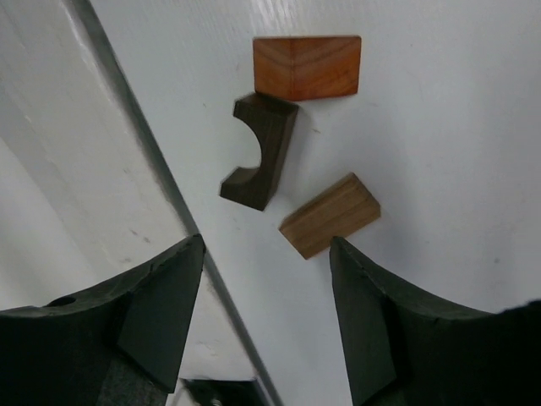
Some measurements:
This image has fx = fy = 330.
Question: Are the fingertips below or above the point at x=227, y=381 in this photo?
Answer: Above.

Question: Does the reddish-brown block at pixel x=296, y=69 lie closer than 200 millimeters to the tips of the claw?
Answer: Yes.

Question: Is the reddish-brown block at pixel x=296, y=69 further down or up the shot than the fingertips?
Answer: Up.

